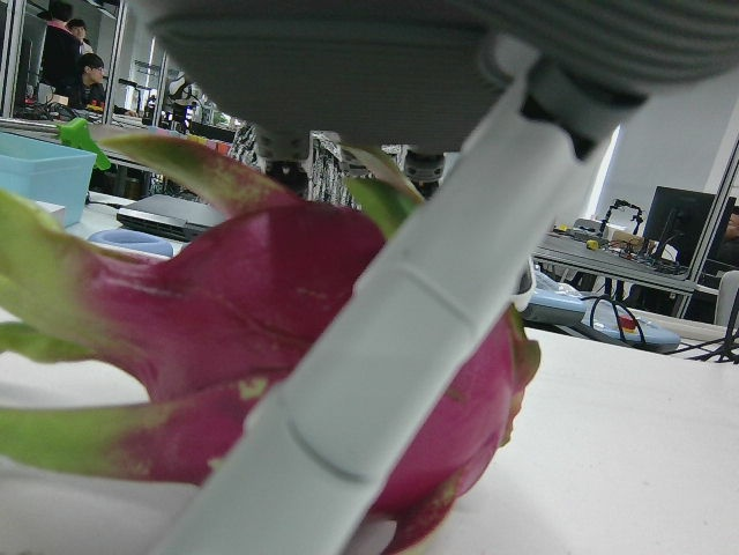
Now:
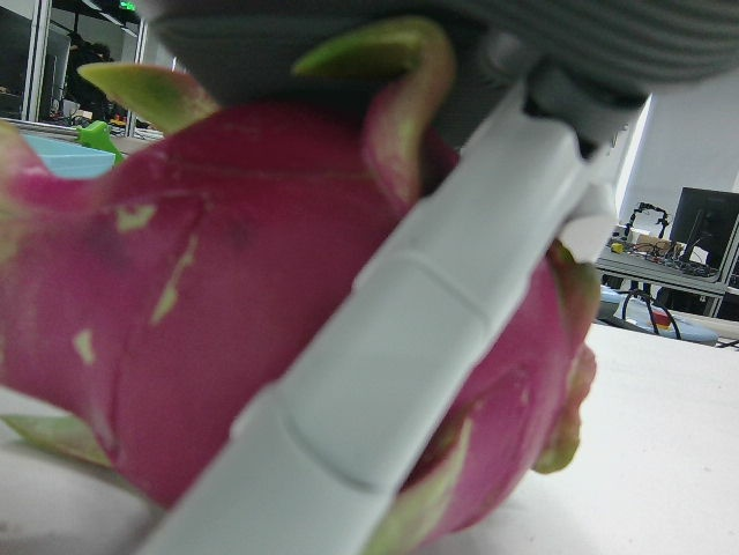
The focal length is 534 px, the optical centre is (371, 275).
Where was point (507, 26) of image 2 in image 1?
on the gripper
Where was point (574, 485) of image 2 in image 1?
[525, 500]
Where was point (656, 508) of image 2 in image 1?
[596, 521]
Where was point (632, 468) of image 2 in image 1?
[579, 483]
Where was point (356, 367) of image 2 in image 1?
moved
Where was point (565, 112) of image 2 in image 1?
on the gripper
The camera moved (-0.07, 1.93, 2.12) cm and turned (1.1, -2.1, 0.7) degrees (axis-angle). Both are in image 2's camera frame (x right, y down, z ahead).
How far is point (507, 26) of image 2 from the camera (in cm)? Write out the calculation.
In image 1: it moves with the camera, so can't triangulate
Estimated depth: about 6.8 cm
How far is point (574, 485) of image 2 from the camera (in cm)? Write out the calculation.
In image 1: (525, 500)
Lens distortion: small
Corrected for the turn = (525, 500) rotated by (-1.1, 2.1, -0.7) degrees = (551, 513)
Parallax in y = 513 - 485 = 28 px
Pixels from centre = 513 - 275 = 238 px
Depth = (focal length * move down - pixels from centre * move ahead) / parallax = (534 * 1.93 - 238 * 2.12) / 28 = (1030.62 - 504.56) / 28 = 526.06 / 28 = 18.8 cm
